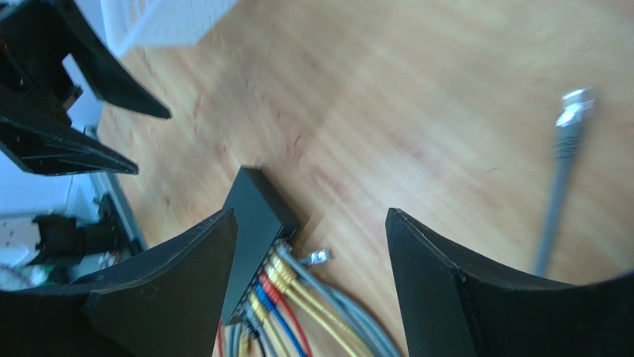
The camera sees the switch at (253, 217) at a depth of 36 cm.
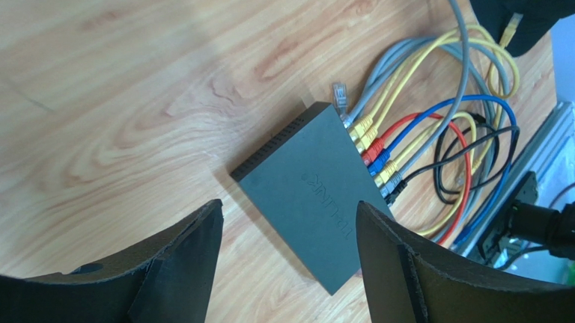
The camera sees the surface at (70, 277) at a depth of 6 cm.
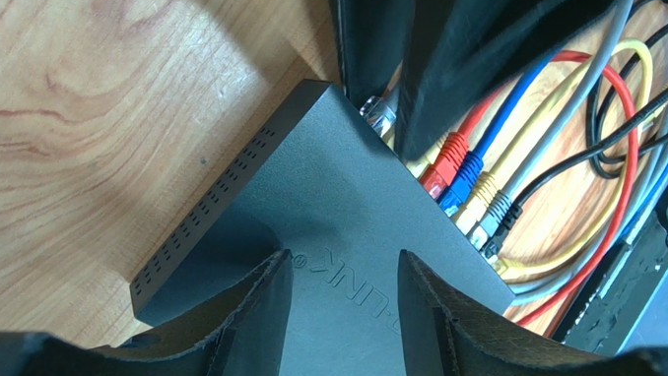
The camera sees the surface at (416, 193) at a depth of 17 cm.
